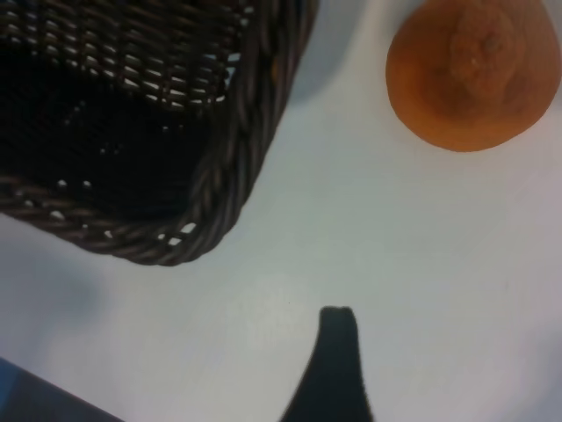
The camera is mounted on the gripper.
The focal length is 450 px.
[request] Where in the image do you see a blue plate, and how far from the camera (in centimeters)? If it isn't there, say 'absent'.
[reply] absent
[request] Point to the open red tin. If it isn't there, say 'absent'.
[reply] absent
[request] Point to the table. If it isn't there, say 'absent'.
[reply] (352,246)
